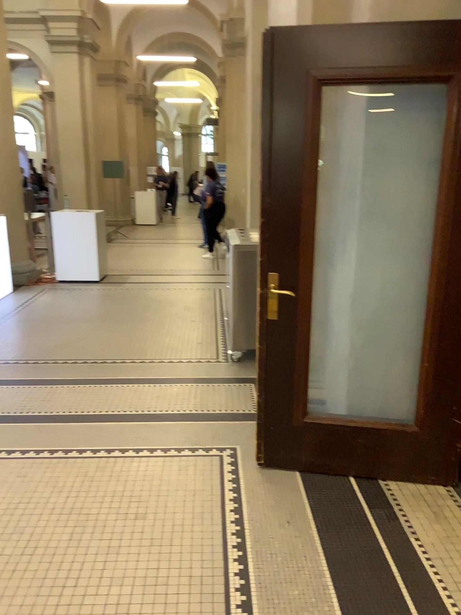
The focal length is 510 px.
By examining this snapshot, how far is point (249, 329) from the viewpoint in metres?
3.98

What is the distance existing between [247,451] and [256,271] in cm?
106

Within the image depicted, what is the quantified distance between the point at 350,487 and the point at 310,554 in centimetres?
54

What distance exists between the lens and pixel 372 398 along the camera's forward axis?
2848mm

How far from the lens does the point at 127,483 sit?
264 centimetres

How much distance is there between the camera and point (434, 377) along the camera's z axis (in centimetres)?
250

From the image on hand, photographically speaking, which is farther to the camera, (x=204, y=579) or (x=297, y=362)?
(x=297, y=362)

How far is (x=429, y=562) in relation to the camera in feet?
6.90

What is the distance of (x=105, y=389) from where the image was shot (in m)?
3.76

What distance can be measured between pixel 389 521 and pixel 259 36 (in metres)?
2.28

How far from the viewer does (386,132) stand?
2.47 meters

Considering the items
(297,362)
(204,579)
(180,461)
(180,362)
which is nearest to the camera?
(204,579)

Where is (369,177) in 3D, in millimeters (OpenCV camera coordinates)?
(687, -635, 2545)

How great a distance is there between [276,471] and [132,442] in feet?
2.90

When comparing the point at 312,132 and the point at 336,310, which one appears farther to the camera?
the point at 336,310

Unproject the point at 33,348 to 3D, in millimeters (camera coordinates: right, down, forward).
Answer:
(-1768, 381, 4578)

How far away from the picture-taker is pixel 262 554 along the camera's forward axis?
2146mm

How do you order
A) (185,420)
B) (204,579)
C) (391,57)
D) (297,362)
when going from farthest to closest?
1. (185,420)
2. (297,362)
3. (391,57)
4. (204,579)

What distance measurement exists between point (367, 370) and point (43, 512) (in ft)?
5.87

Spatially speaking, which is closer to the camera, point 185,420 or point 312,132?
point 312,132

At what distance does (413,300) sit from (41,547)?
6.90 ft

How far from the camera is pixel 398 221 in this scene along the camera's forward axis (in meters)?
2.57

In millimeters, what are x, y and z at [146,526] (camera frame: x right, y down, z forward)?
(-385, 997, 2318)
